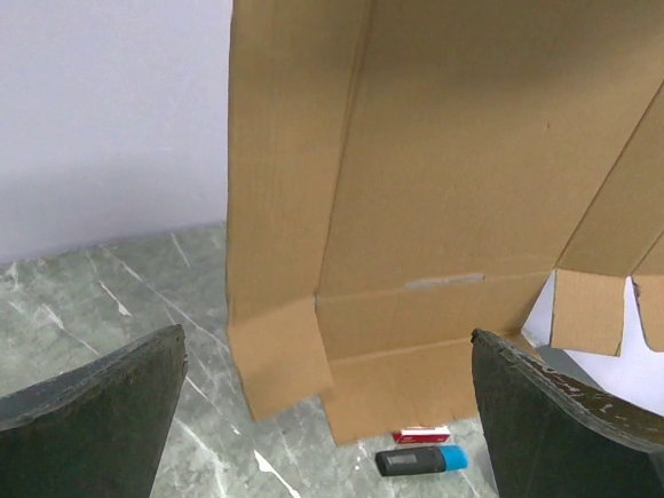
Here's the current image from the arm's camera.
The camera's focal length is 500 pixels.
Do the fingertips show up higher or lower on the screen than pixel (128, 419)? higher
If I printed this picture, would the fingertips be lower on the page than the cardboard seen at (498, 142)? yes
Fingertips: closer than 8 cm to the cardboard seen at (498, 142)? no
